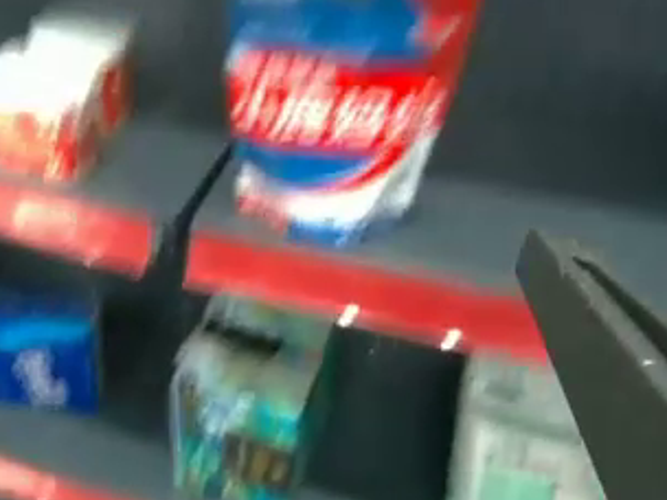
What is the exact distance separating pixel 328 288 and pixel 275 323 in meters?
0.226

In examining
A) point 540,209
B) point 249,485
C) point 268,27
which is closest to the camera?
point 268,27

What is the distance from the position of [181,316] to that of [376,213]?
493 mm

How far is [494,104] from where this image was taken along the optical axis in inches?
28.53

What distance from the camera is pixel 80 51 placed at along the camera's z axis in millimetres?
557

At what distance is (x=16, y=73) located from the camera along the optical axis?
49.9 cm

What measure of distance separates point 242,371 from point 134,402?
0.828 ft

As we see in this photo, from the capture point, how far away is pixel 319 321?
29.40 inches

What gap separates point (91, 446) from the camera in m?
0.778

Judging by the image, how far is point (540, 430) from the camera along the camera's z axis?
2.578 ft

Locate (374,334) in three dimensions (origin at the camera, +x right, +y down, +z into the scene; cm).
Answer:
(4.7, 10.6, 91.6)

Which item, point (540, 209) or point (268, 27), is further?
point (540, 209)

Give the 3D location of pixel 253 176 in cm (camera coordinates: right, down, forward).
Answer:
(-5.8, -5.2, 51.7)

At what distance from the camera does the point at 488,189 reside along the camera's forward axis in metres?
0.610

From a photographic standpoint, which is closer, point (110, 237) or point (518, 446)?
point (110, 237)

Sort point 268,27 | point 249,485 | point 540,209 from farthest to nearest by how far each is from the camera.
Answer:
point 249,485 → point 540,209 → point 268,27

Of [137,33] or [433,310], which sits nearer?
[433,310]

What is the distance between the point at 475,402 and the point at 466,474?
0.078 meters

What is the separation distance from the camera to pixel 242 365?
26.16 inches

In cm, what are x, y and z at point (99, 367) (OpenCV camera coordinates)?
(-26.6, 13.5, 78.4)

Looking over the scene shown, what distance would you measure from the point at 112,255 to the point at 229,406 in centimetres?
21.8

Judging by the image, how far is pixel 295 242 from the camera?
51.6cm

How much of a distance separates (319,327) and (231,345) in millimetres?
98
